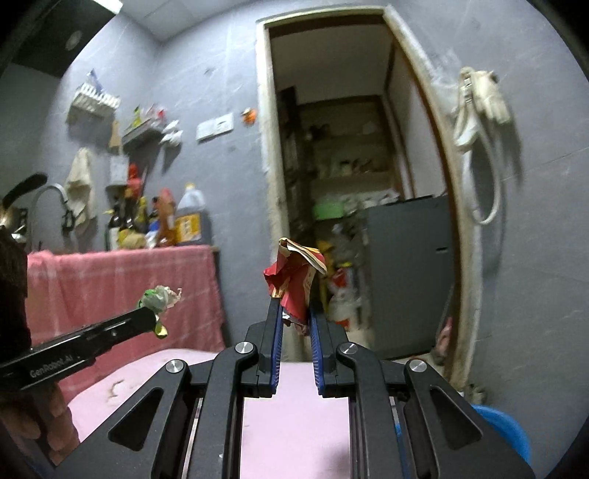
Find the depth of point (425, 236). 100.6 cm
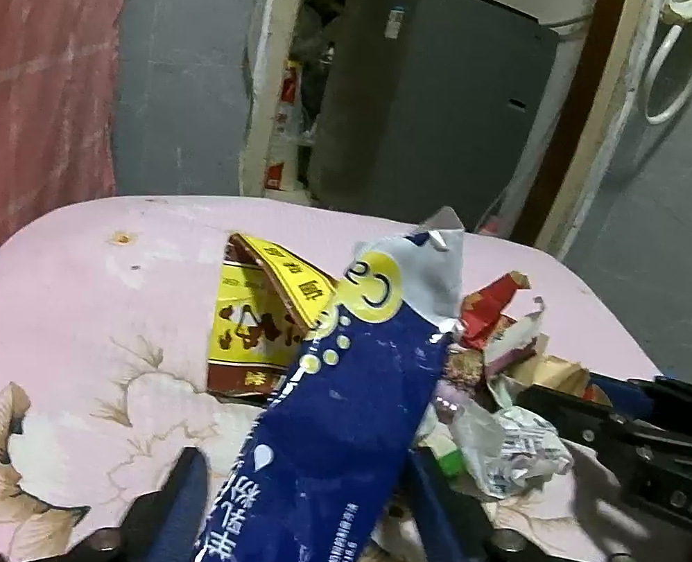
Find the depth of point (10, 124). 20.7 cm
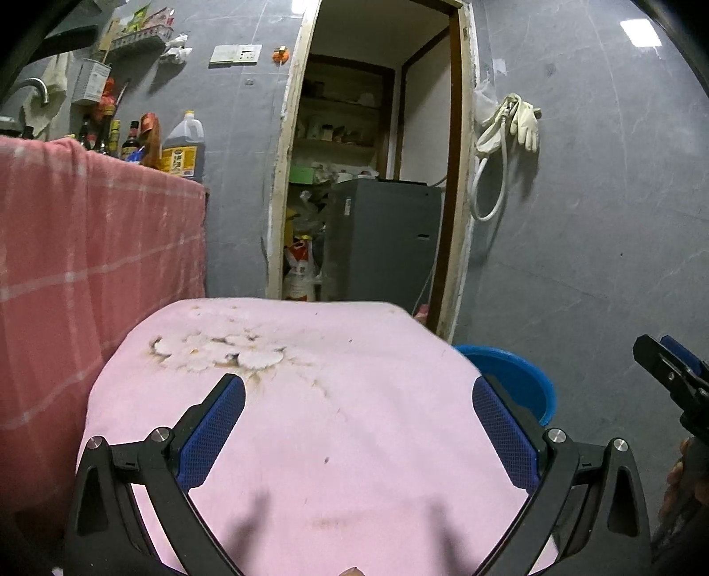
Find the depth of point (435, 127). 138.5 cm
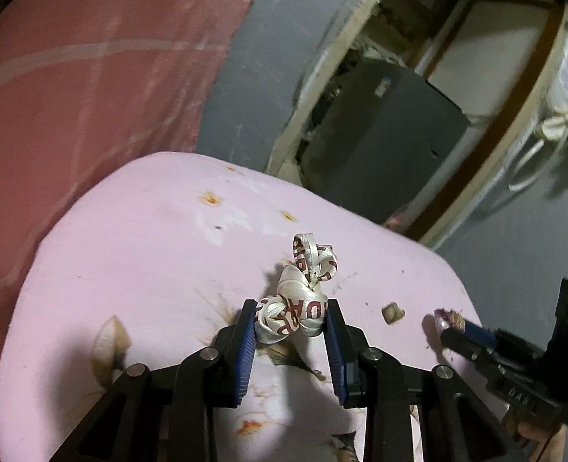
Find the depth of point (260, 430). 8.0 cm
